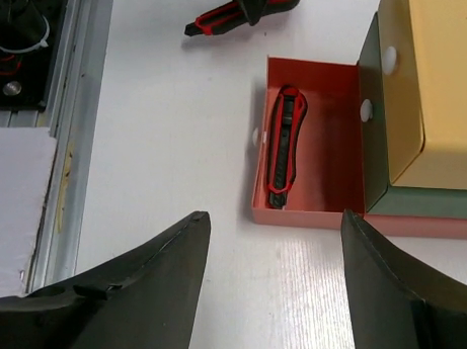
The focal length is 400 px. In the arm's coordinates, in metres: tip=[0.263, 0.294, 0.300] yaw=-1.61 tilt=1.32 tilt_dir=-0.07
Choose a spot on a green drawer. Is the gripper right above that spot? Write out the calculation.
Green drawer: pixel (385, 199)
Going straight down, the gripper lands at: (252, 309)
Error right in the image ~ 0.101 m
Error up in the image ~ 0.074 m
Image right, in the arm's axes = (cos(yaw), sin(yaw)) = (cos(-1.61), sin(-1.61)) = (-0.039, -0.999)
Image up, in the arm's axes = (-sin(yaw), cos(yaw)) = (0.999, -0.039)
Move = error right * image right + error up * image up = 0.101 * (-0.039, -0.999) + 0.074 * (0.999, -0.039) = (0.070, -0.104) m
Target = tip + move = (0.263, 0.294) + (0.070, -0.104) = (0.333, 0.190) m
Length of the move = sqrt(0.070**2 + (-0.104)**2) = 0.125 m
Lined up (within 0.02 m)? 0.125 >= 0.02, so no
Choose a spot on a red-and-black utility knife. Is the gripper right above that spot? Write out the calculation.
Red-and-black utility knife: pixel (290, 106)
Going straight down, the gripper lands at: (252, 309)
Error right in the image ~ 0.032 m
Error up in the image ~ 0.230 m
Image right, in the arm's axes = (cos(yaw), sin(yaw)) = (cos(-1.61), sin(-1.61)) = (-0.039, -0.999)
Image up, in the arm's axes = (-sin(yaw), cos(yaw)) = (0.999, -0.039)
Move = error right * image right + error up * image up = 0.032 * (-0.039, -0.999) + 0.230 * (0.999, -0.039) = (0.229, -0.041) m
Target = tip + move = (0.263, 0.294) + (0.229, -0.041) = (0.492, 0.253) m
Length of the move = sqrt(0.229**2 + (-0.041)**2) = 0.233 m
Lined up (within 0.02 m)? 0.233 >= 0.02, so no
